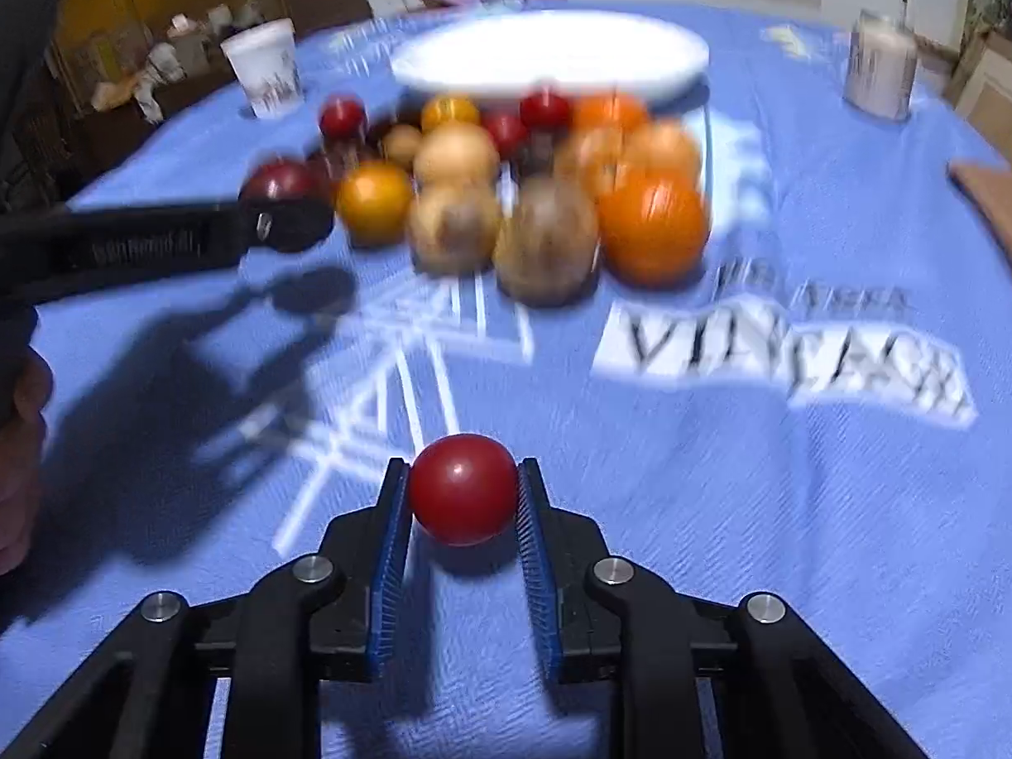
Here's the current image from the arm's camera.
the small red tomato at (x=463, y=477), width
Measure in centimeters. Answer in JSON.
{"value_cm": 2.5}
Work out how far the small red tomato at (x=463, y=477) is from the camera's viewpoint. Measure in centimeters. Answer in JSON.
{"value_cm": 10.8}
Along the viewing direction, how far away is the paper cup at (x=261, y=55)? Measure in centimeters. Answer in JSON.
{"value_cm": 38.8}
